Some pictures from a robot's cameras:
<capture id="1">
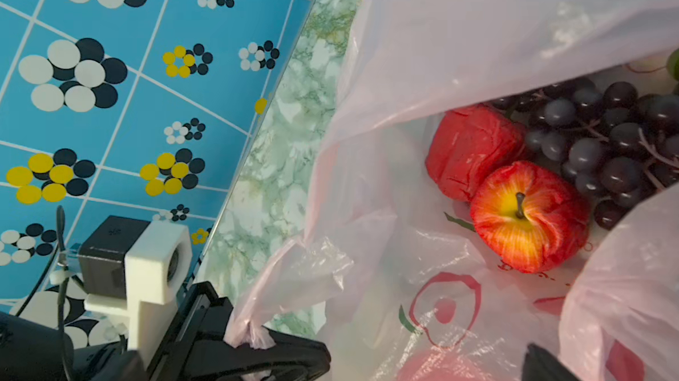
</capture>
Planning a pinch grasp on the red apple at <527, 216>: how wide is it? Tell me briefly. 2.3 inches
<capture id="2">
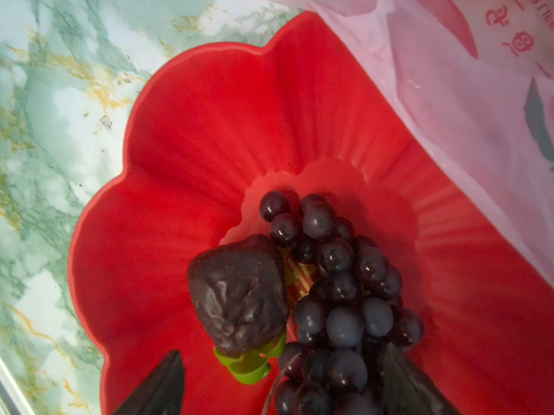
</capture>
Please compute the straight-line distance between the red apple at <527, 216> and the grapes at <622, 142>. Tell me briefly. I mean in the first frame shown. It's about 2.5 inches.
